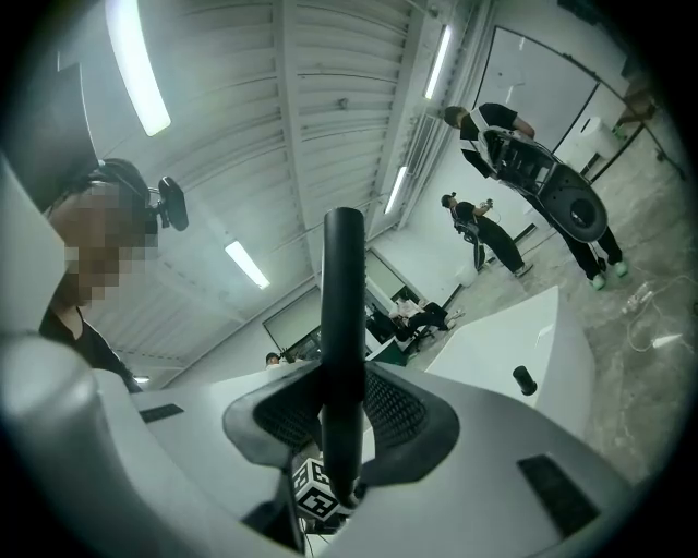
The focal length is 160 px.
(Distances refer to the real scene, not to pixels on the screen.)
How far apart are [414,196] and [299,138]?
307.8 cm

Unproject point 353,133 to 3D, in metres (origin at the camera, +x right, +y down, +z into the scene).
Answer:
(0.074, -1.896, 1.694)

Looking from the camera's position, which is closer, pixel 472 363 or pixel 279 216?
pixel 472 363

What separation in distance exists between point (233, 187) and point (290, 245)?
4.396ft

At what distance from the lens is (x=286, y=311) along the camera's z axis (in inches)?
134.16

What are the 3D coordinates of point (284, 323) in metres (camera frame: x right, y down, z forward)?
(-1.355, 0.900, 3.294)

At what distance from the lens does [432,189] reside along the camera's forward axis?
3.255 metres

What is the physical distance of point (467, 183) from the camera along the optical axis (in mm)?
2569

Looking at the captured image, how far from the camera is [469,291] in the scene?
9.810ft

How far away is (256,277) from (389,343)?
2.336m

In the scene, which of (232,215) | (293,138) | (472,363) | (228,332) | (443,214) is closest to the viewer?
(472,363)

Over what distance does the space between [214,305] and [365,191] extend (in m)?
3.162

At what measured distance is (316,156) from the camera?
1.672 m

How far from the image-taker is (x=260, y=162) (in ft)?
4.303

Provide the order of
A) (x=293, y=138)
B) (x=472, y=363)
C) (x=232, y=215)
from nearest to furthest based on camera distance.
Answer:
(x=472, y=363)
(x=293, y=138)
(x=232, y=215)

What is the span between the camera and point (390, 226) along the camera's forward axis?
4.428 metres

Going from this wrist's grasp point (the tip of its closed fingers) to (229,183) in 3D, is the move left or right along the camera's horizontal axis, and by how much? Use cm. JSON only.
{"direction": "left", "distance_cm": 114.1}

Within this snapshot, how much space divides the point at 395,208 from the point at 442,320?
9.574ft

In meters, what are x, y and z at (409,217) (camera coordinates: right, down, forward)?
(1.700, -1.757, 4.235)

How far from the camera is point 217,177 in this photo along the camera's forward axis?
1.120 m

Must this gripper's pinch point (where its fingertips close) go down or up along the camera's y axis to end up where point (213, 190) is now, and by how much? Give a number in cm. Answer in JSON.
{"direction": "up", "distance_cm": 91.1}

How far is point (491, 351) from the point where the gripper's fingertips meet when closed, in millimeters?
1062

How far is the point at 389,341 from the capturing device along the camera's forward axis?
2.794 meters

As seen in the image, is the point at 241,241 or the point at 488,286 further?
the point at 488,286

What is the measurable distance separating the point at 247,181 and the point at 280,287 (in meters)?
2.253

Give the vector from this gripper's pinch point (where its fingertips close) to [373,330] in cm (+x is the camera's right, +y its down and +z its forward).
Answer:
(54.8, 101.7, 329.3)

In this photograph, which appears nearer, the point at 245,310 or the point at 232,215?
the point at 232,215
